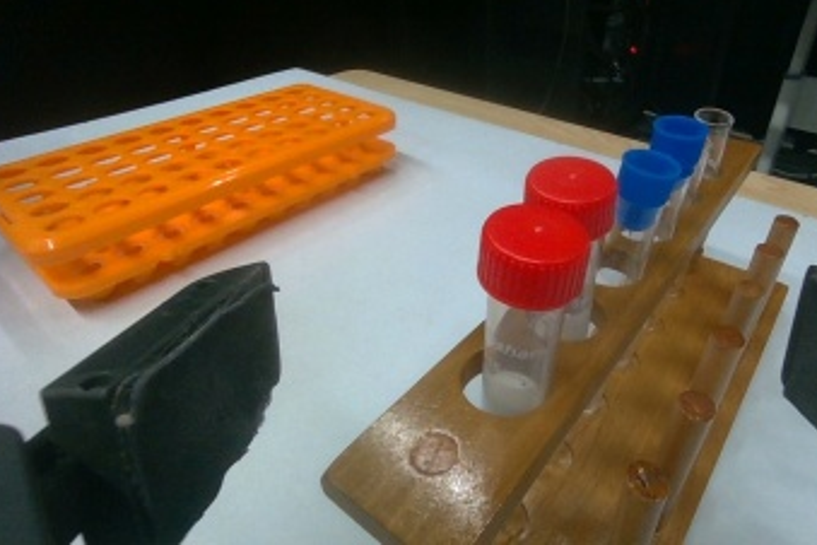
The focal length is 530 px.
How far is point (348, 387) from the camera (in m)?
0.237
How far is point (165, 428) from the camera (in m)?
0.061
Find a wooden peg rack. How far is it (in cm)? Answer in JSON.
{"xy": [454, 473], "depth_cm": 10.8}
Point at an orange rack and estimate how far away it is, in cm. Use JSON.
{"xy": [116, 206], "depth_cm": 28.6}
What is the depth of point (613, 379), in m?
0.221
